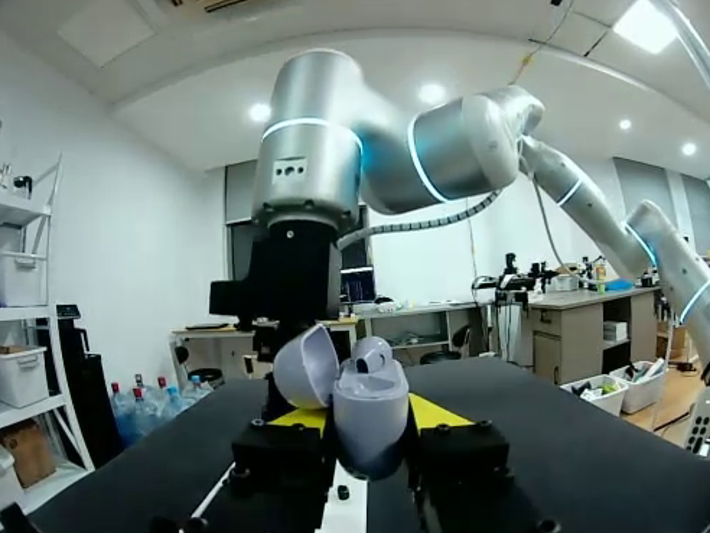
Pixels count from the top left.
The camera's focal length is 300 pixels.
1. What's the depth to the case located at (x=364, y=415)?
89 millimetres, roughly.
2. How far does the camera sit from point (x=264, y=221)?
The depth is 242 millimetres.
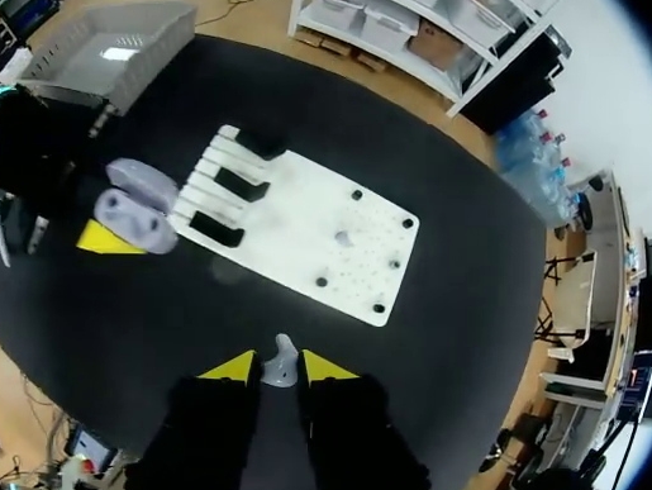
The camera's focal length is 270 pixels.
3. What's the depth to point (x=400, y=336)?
333 millimetres, roughly.
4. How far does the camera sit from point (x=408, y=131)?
The depth is 396 millimetres.
